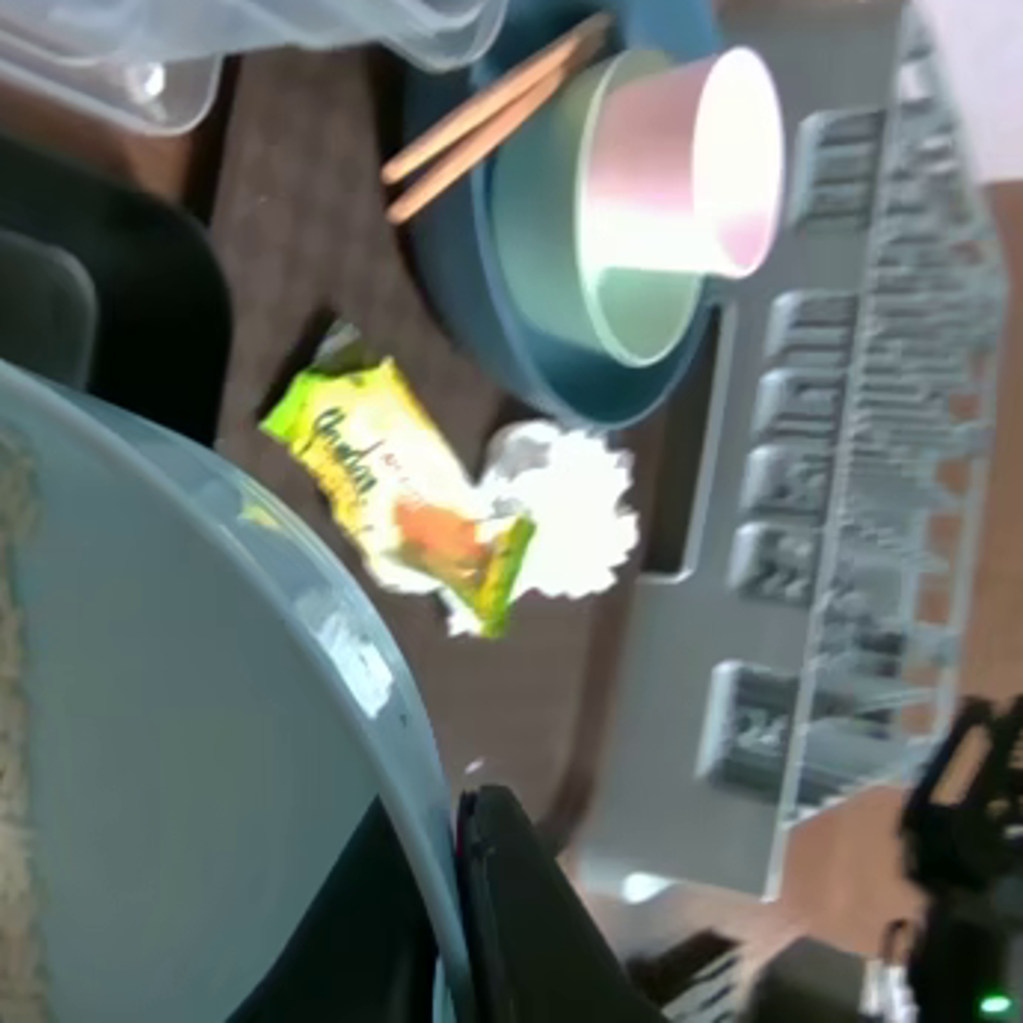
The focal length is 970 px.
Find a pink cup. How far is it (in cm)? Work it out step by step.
Pixel: (686, 137)
Endpoints: (676, 272), (694, 62)
Apparent span = √((694 − 676)² + (272 − 62)²) = 211 px
True span ≈ 6.8 cm
Distance = focal length × true span ÷ apparent span = 970 × 6.8 ÷ 211 = 31.3 cm
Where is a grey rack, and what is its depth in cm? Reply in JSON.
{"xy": [799, 621], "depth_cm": 46.6}
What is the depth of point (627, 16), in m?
0.399
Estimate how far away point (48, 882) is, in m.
0.136
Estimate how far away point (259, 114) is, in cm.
27.8
